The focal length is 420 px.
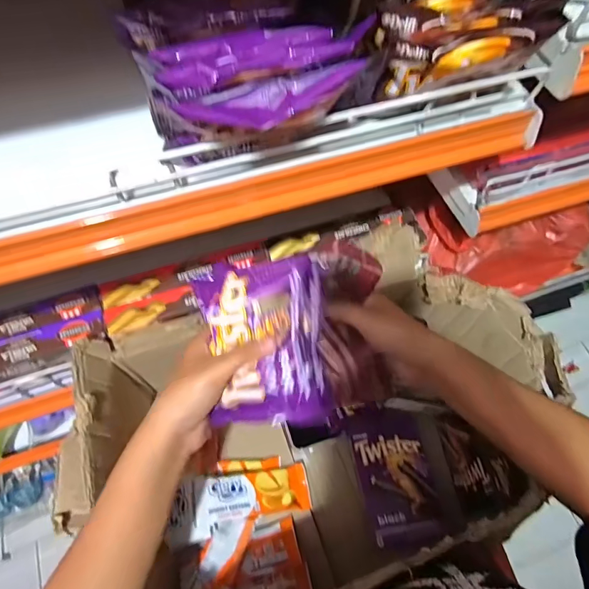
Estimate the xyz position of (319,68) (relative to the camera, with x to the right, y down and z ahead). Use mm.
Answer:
(17, -148, 277)

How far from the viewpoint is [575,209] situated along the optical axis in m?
0.644

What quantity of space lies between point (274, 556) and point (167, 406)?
270 millimetres

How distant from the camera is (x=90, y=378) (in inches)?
17.34

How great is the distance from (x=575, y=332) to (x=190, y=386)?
4.058 feet

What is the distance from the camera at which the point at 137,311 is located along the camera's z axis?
512 mm

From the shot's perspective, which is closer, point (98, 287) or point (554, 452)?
point (554, 452)

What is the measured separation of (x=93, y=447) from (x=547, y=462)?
41.1 cm

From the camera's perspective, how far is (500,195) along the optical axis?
0.504 metres

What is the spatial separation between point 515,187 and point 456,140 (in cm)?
9.1

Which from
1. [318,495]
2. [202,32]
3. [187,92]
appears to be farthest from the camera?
[318,495]

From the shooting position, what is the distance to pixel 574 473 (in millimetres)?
345

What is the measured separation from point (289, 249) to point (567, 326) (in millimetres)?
1012

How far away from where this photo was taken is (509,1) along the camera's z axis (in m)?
0.340

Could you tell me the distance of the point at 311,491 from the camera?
54.4 cm

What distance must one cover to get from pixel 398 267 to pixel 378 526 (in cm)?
31.2

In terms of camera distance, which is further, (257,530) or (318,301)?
(257,530)

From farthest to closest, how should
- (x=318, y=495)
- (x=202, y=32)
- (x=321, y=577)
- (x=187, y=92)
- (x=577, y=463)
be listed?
(x=318, y=495), (x=321, y=577), (x=577, y=463), (x=202, y=32), (x=187, y=92)

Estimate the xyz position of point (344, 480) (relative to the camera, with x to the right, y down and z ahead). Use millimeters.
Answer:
(66, 243, 553)

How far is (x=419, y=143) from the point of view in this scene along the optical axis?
0.570 metres

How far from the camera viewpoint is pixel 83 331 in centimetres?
49.4

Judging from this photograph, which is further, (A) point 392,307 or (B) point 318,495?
(B) point 318,495

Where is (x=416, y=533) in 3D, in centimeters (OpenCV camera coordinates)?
(13.8, 27.0, 47.8)
